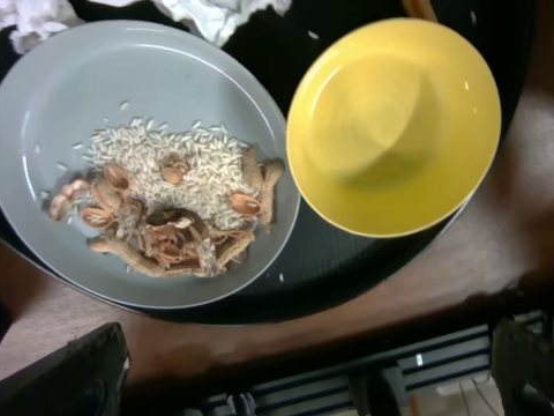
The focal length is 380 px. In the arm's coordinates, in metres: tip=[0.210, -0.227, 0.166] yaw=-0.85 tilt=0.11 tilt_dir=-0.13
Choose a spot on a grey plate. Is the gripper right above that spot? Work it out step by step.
Grey plate: pixel (112, 62)
Where the gripper would land: (293, 184)
Offset right in the picture ≈ -0.101 m
Offset up in the picture ≈ 0.065 m
Picture right, in the arm's axes = (cos(yaw), sin(yaw)) = (cos(-0.85), sin(-0.85)) = (0.660, -0.751)
Picture up, in the arm's axes = (-sin(yaw), cos(yaw)) = (0.751, 0.660)
Move = offset right * picture right + offset up * picture up = -0.101 * (0.660, -0.751) + 0.065 * (0.751, 0.660) = (-0.018, 0.119) m
Goal = tip + move = (0.210, -0.227) + (-0.018, 0.119) = (0.192, -0.108) m
Length of the move = sqrt((-0.018)^2 + 0.119^2) = 0.120 m
Lined up (within 0.02 m)? 0.120 >= 0.02, so no
